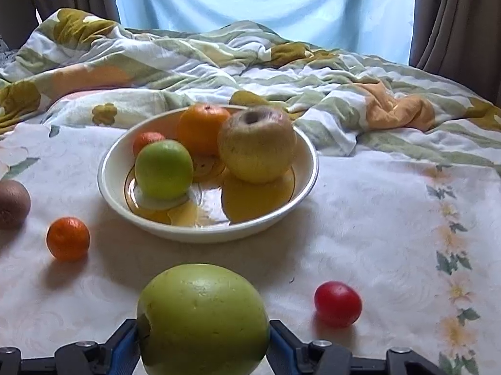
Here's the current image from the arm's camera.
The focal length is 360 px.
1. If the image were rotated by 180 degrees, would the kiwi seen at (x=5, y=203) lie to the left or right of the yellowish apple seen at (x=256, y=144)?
right
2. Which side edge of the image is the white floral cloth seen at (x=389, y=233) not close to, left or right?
left
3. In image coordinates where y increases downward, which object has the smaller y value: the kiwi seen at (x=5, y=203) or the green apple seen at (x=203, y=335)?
the kiwi
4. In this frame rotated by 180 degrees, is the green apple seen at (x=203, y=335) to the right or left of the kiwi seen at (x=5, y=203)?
left
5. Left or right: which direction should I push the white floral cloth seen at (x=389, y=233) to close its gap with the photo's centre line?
left
